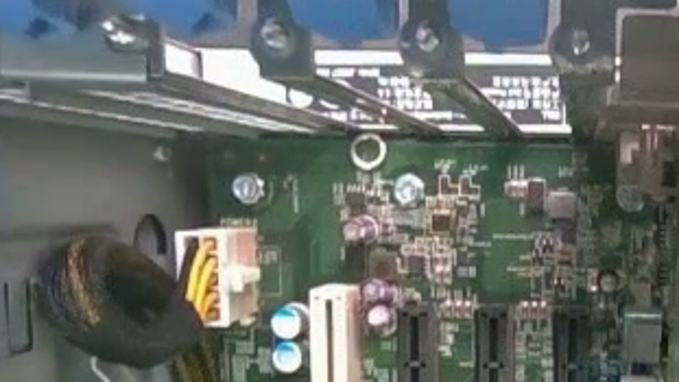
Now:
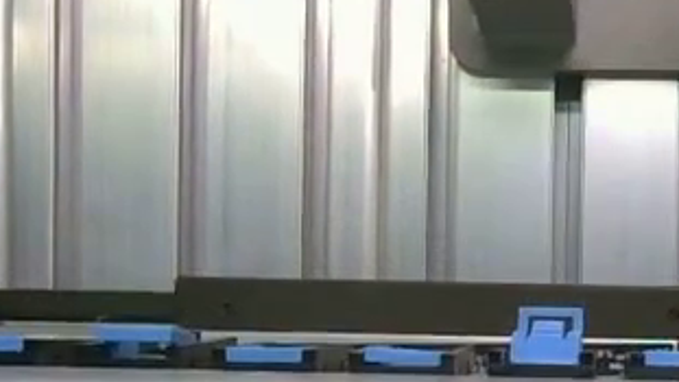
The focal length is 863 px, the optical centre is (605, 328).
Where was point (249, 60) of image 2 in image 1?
out of view
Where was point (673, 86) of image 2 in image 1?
out of view
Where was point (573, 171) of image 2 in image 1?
out of view
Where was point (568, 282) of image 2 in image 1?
hidden
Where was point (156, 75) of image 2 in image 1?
out of view
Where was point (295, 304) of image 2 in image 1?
hidden
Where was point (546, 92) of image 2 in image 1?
out of view
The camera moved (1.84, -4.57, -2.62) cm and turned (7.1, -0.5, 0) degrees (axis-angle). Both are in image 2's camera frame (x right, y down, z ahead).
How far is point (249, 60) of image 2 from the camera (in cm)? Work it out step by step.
In image 1: out of view, so can't triangulate
Estimated depth ~ 27.0 cm
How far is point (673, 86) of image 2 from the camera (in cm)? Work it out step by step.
In image 1: out of view, so can't triangulate
Estimated depth ~ 27.1 cm
